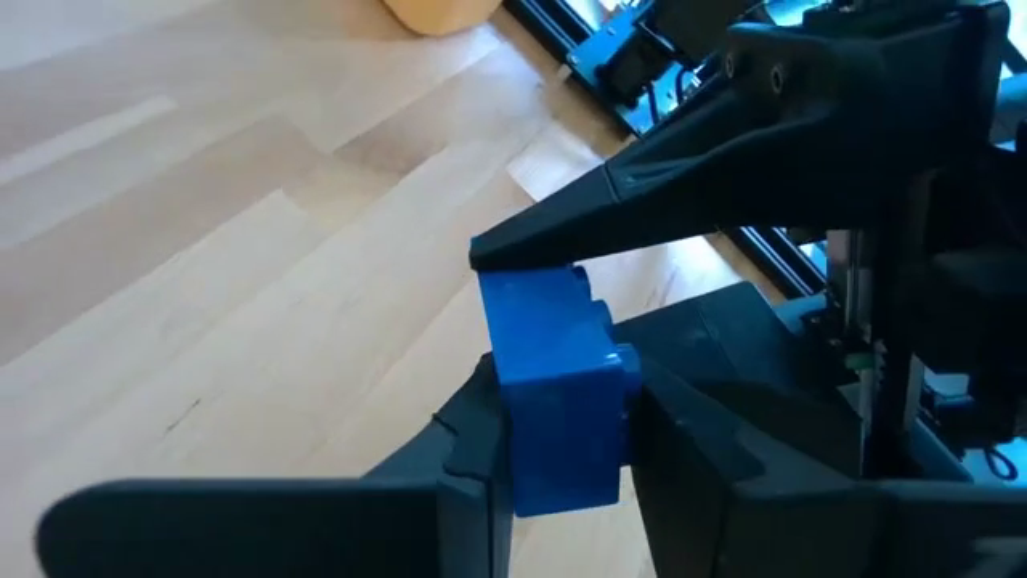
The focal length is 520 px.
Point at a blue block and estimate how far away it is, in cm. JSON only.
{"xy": [568, 371], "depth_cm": 8.5}
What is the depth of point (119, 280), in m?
0.289
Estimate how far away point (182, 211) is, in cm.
32.1
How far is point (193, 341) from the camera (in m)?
0.296
